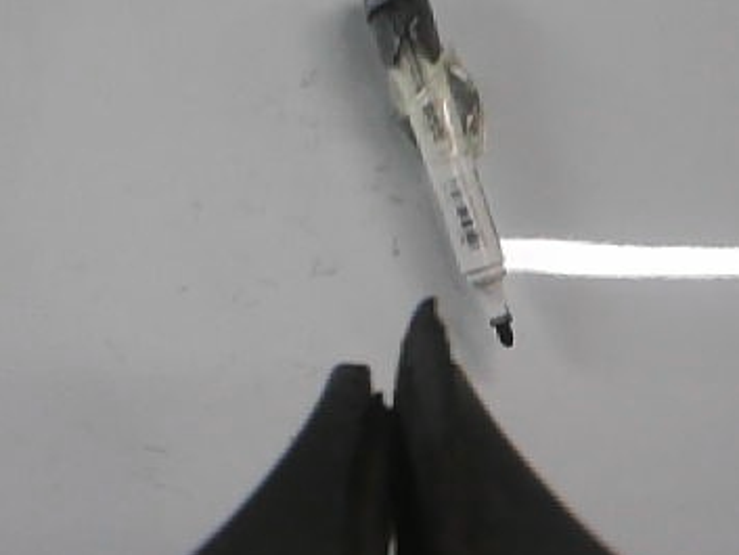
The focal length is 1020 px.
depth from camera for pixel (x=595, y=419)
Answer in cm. Roughly 33.8 cm
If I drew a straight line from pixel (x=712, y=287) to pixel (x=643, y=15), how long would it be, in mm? Roughly 95 mm
